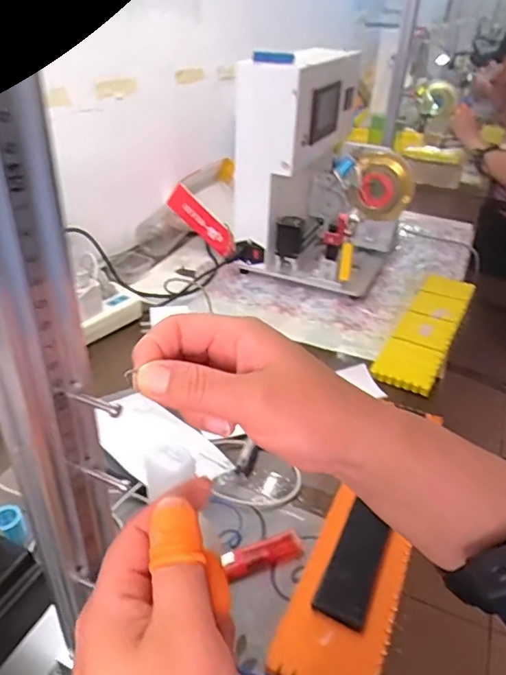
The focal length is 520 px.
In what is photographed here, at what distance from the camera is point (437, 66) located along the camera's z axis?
74.38 inches

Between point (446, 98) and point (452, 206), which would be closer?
point (452, 206)

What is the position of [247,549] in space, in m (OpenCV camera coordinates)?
(-0.005, 0.191, 0.473)

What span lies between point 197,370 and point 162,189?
946 millimetres

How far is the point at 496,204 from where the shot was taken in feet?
4.979

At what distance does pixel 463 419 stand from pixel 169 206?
1.059 metres

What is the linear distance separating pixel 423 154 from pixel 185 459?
1.363 meters

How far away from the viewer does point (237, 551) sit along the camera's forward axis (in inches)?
18.61

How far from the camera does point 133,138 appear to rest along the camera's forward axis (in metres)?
1.003

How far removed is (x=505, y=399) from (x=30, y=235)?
1686 millimetres

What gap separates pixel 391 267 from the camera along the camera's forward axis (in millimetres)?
1006

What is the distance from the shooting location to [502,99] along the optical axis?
1969mm

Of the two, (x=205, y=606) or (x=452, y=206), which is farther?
(x=452, y=206)

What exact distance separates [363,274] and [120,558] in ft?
2.872

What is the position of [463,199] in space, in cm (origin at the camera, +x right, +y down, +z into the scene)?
(52.3, -34.4, 130.3)

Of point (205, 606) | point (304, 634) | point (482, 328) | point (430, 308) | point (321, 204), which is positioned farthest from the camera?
point (482, 328)

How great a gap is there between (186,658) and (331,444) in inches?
4.63

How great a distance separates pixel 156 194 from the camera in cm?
110.8

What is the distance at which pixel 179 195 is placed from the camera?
39.38 inches

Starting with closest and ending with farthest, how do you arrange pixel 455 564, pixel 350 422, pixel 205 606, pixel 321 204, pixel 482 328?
pixel 205 606
pixel 350 422
pixel 455 564
pixel 321 204
pixel 482 328

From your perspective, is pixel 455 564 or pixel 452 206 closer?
pixel 455 564

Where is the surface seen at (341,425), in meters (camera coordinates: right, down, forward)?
(0.044, 0.044, 0.263)

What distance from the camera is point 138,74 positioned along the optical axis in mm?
950
